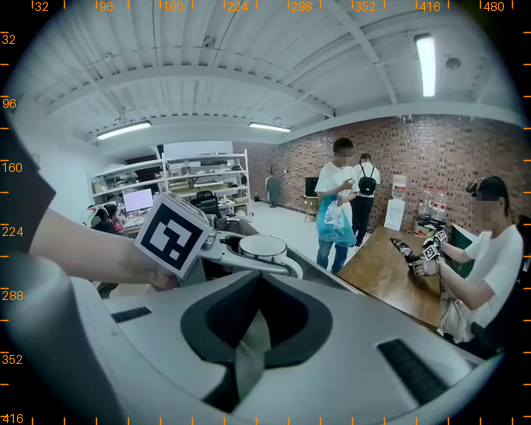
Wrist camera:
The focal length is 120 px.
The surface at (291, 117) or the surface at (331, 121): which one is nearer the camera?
The surface at (331, 121).
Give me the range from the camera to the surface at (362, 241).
~1.97m.
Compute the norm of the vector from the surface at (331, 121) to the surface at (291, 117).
~1.07m.
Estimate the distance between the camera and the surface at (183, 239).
~0.11m.
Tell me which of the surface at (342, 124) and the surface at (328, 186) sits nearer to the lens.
The surface at (328, 186).
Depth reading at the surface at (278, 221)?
~3.54m.
